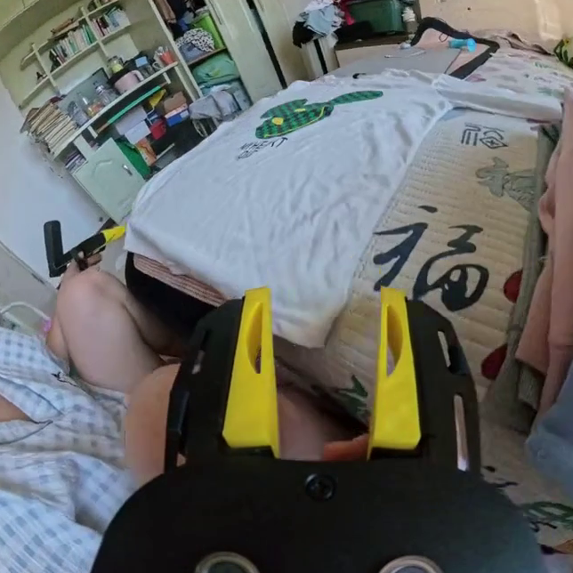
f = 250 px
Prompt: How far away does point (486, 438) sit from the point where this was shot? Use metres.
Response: 0.120 m

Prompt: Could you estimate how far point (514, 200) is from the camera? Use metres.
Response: 0.171 m

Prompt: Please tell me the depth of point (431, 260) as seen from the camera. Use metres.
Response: 0.176 m

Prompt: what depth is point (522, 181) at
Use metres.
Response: 0.177 m

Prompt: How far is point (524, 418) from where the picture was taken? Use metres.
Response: 0.095 m

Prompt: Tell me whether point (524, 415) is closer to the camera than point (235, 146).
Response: yes

